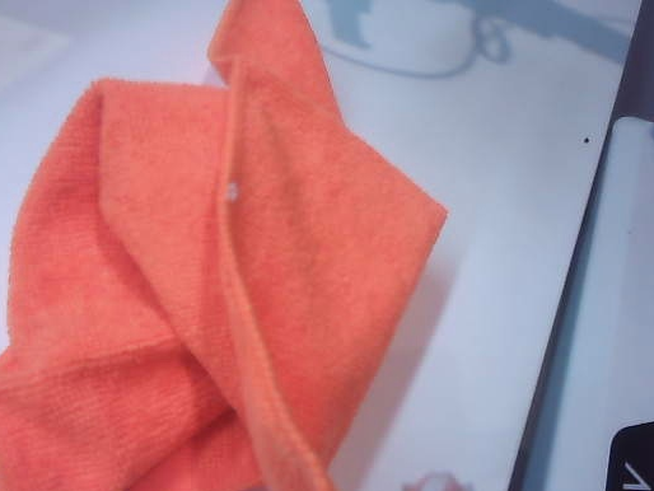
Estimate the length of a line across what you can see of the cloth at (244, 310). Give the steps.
True span: about 12.1 cm
Edges: (13, 242), (383, 351)
Span in the image = sqrt((383 - 13)^2 + (351 - 242)^2) = 386 px
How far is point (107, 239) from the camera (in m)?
0.188
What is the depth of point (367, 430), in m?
0.212
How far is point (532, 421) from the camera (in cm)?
24.2
